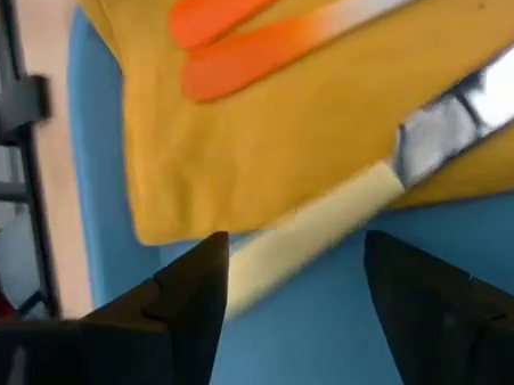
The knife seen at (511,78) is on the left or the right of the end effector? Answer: Right
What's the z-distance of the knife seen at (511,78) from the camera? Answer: ~3.3 inches
